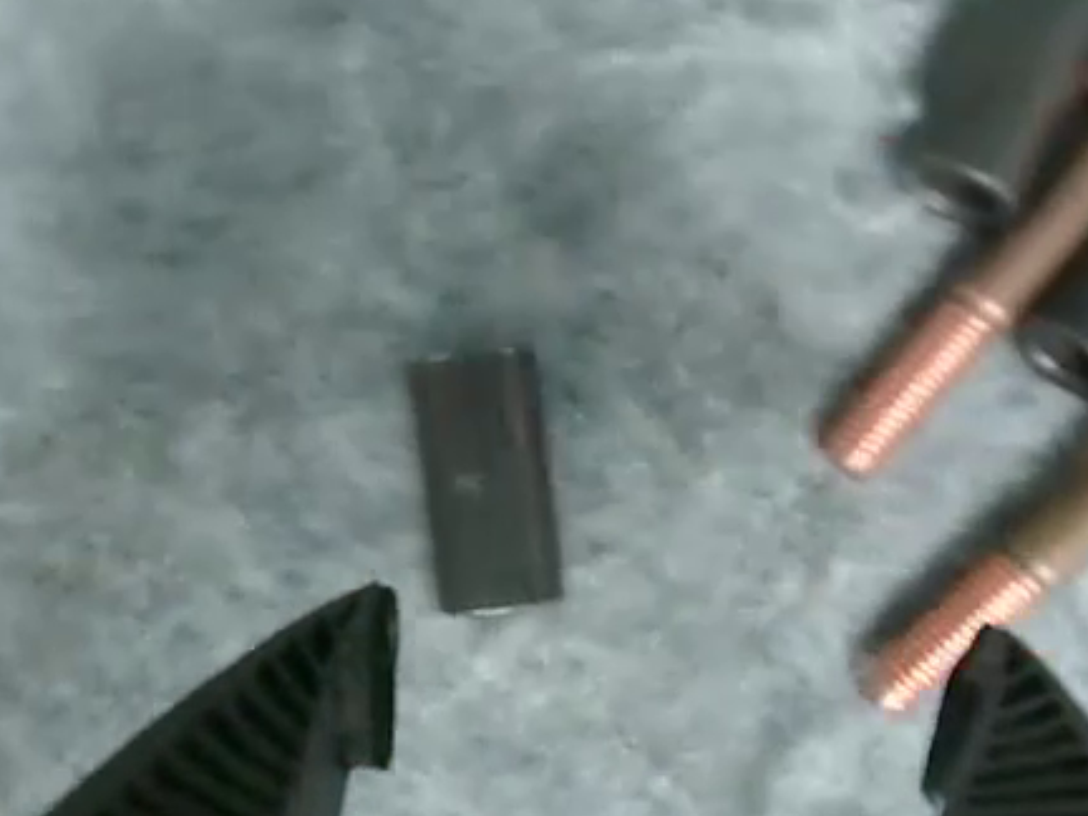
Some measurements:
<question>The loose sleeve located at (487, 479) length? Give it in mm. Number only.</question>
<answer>33</answer>
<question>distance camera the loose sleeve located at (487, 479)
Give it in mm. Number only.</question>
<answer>145</answer>
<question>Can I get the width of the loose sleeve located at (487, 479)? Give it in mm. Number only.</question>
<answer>16</answer>
